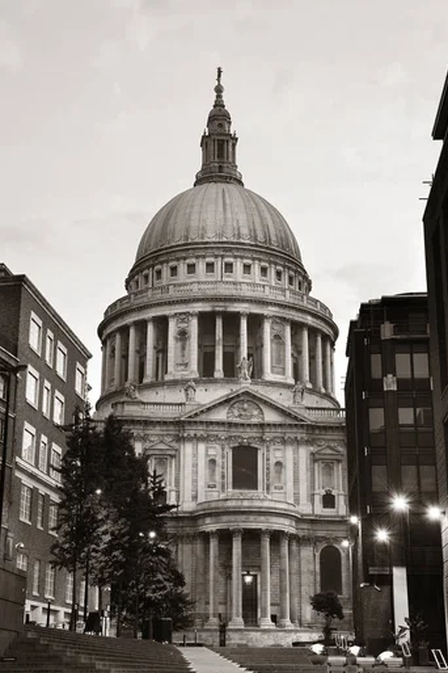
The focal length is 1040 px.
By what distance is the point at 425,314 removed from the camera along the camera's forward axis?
6958 cm

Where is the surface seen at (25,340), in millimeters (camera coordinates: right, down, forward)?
(-10470, 209, 54681)

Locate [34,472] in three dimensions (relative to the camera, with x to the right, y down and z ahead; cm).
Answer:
(-1022, 736, 5587)

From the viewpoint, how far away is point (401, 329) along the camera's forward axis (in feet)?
226

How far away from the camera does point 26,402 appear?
54607 mm

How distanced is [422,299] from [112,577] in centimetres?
2818

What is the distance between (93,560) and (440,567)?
20657 mm

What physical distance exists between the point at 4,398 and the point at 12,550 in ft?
24.9

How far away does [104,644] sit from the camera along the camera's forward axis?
3653cm

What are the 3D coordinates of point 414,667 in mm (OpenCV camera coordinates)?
(8510, 14739, 46153)

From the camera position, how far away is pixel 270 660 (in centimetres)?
4735

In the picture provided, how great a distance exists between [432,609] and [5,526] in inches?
1045

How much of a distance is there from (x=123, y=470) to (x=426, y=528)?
20300 mm

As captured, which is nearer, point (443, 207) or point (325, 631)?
point (443, 207)

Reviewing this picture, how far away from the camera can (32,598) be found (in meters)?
54.0

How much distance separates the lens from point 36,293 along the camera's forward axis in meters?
56.6

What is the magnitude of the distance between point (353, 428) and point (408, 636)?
64.6 feet

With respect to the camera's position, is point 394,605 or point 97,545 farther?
point 394,605

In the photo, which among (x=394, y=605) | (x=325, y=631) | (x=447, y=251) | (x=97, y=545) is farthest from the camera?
(x=325, y=631)

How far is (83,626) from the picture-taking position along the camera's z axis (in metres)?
61.4

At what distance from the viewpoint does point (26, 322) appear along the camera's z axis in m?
54.9

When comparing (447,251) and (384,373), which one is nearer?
(447,251)

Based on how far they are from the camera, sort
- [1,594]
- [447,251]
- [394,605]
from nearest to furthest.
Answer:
[1,594]
[447,251]
[394,605]
